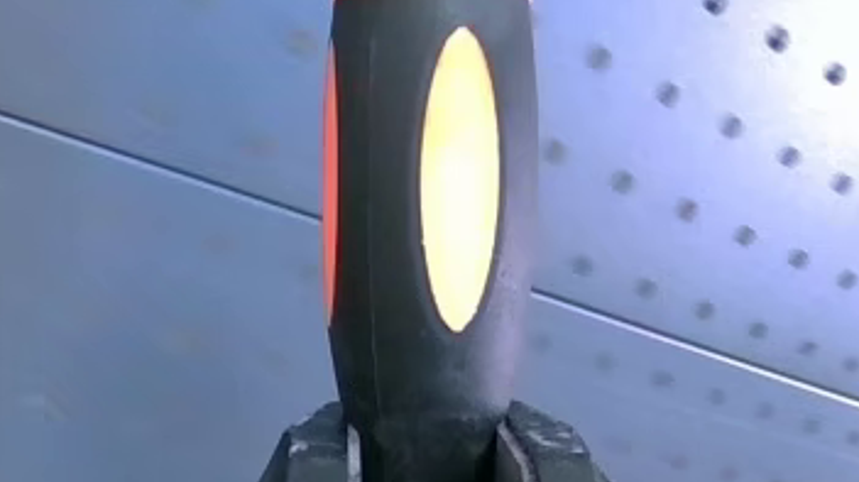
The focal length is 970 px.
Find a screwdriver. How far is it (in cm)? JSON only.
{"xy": [431, 77], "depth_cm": 10.6}
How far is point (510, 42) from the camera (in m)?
0.11
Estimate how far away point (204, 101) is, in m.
0.21
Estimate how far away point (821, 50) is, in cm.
26.6
